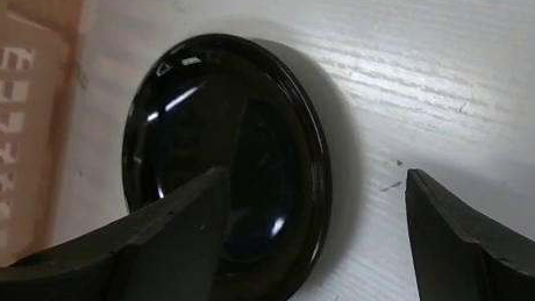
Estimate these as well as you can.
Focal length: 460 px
The left/right gap between the gripper fingers and the glossy black plate at pixel [219, 102] measures 5.7 cm to the left.
In the pointing direction, the distance still to close between the jaws and the glossy black plate at pixel [219, 102] is 8.5 cm.
